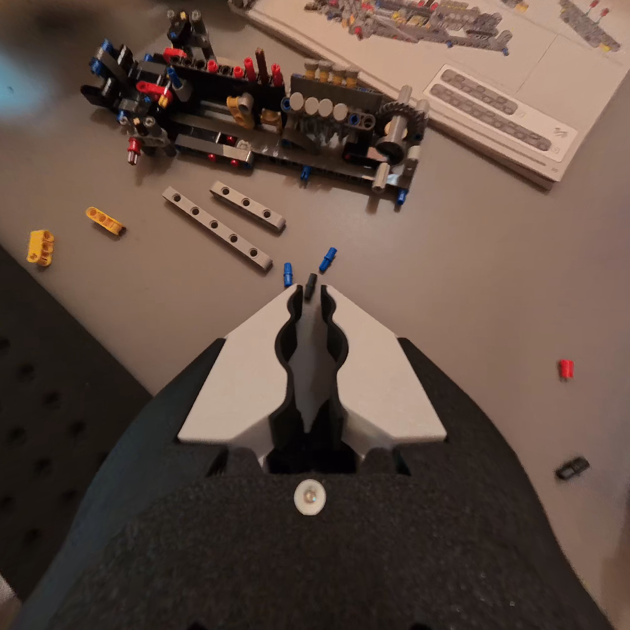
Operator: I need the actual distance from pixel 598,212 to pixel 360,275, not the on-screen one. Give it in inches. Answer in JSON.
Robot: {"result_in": 6.2}
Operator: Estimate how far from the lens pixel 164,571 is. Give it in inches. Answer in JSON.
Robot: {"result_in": 1.6}
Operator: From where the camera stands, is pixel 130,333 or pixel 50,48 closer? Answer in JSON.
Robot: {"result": "pixel 130,333"}
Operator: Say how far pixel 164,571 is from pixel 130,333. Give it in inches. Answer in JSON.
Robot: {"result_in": 6.1}
